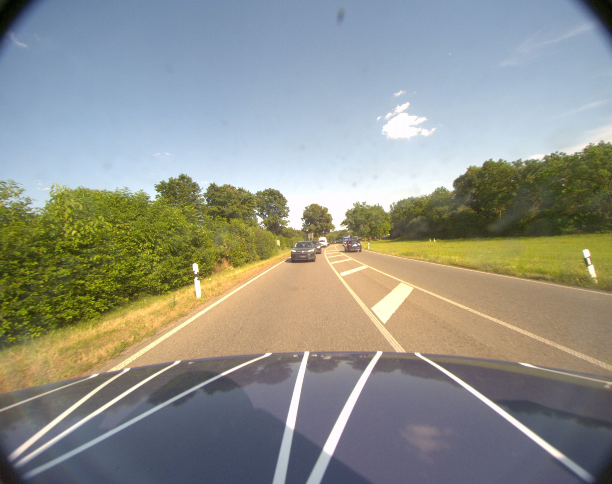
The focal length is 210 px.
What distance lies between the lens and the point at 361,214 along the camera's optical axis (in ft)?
253

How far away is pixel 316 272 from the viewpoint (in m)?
11.4

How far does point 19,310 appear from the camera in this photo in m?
3.85

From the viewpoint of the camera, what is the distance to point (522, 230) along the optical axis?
42.4 metres

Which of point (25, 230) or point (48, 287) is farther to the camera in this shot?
point (25, 230)

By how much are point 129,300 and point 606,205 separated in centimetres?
5542

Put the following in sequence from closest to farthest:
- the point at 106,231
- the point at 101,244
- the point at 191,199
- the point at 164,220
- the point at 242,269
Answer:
the point at 101,244 < the point at 106,231 < the point at 164,220 < the point at 242,269 < the point at 191,199

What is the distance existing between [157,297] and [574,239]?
42383 mm

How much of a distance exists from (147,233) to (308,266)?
9.46 m

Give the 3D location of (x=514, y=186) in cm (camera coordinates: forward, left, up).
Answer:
(4446, -4294, 1188)

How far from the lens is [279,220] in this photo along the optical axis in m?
57.9

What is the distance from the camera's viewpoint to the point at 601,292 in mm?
5596

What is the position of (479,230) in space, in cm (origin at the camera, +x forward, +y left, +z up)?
(5131, -4111, 333)

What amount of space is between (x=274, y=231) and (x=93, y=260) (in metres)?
54.1

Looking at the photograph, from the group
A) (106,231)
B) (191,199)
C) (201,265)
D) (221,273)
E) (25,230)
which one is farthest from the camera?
(191,199)

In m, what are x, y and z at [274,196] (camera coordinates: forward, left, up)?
(58.26, 8.97, 13.06)

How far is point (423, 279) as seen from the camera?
8337 millimetres

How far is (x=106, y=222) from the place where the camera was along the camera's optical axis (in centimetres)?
588

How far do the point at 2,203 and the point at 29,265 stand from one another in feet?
4.52

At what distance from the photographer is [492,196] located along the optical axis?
46613 mm

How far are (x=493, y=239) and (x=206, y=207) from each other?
5638 cm

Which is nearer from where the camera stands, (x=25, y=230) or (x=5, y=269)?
(x=5, y=269)

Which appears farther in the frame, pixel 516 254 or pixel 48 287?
pixel 516 254
